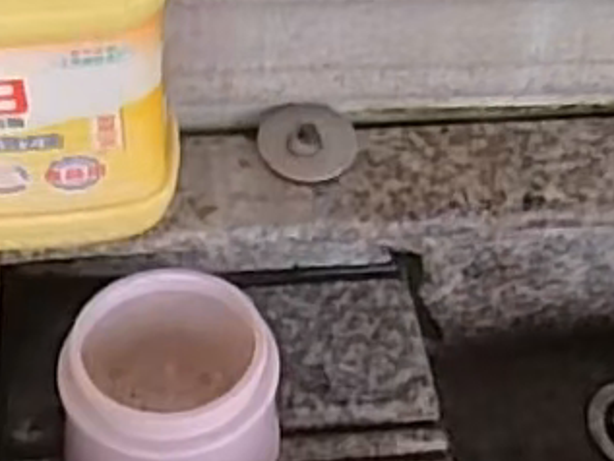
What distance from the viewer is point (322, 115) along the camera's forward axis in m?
0.55

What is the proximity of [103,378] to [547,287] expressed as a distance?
0.27m

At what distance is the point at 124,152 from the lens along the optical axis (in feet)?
1.46

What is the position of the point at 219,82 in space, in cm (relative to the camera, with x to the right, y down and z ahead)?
(-4.0, -6.8, 52.4)

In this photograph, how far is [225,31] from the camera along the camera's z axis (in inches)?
19.85

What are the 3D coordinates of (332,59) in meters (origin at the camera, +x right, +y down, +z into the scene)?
(0.012, -0.079, 0.524)

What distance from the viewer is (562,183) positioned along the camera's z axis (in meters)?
0.55

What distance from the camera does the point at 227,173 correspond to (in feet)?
1.77

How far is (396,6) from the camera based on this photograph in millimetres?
501

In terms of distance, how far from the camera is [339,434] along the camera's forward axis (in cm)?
57.4

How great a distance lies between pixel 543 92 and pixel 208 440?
9.08 inches

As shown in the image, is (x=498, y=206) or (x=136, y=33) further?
(x=498, y=206)

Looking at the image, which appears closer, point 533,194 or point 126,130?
point 126,130

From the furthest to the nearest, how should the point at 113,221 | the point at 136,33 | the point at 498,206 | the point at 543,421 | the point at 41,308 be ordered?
the point at 543,421 → the point at 41,308 → the point at 498,206 → the point at 113,221 → the point at 136,33

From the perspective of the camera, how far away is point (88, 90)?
40.7 cm

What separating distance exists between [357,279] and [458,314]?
0.09 metres

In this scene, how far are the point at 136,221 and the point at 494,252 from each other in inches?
9.40

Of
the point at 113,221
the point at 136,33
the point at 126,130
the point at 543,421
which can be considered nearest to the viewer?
the point at 136,33

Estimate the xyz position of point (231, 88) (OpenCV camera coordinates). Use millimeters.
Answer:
(-35, -66, 528)

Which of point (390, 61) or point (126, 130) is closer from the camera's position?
point (126, 130)

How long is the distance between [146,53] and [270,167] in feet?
0.47

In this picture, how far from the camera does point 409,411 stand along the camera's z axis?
58.4 cm

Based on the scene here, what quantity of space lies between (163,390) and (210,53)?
177mm
